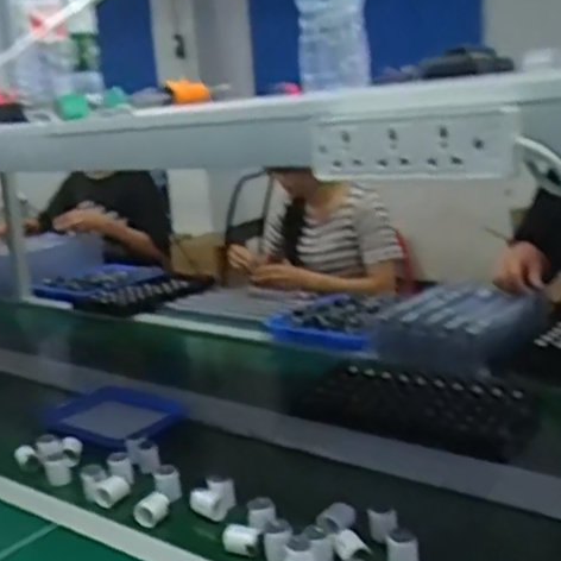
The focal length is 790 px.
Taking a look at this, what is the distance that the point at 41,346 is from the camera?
2120 mm

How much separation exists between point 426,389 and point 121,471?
541 mm

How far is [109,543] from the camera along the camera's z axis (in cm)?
92.9

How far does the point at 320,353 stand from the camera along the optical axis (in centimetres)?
156.8

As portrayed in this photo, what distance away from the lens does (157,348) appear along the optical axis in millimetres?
2016

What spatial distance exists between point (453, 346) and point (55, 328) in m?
1.092

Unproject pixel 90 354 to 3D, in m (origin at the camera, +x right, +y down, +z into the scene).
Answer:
(-0.501, 0.196, 2.074)

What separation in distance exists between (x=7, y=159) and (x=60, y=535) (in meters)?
0.463

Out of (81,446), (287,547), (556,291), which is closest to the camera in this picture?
(287,547)

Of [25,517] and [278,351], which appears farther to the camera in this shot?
[278,351]

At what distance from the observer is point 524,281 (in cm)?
159.6

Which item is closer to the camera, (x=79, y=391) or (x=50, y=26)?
(x=50, y=26)

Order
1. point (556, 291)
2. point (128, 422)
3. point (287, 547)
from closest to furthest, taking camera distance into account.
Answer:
point (287, 547), point (128, 422), point (556, 291)

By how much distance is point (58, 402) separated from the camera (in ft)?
5.465

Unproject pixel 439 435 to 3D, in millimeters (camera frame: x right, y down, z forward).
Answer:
(235, 230, 1191)

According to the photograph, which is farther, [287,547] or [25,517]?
[25,517]

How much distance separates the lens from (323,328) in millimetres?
1593

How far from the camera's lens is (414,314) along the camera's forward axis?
1468 millimetres

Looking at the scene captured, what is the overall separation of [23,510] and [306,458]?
0.405 m

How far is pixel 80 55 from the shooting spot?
3.330 ft

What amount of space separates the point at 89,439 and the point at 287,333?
0.552 metres

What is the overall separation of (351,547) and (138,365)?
127.8cm

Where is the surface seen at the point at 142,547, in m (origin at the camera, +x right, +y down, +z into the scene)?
(-0.161, 0.310, 0.920)
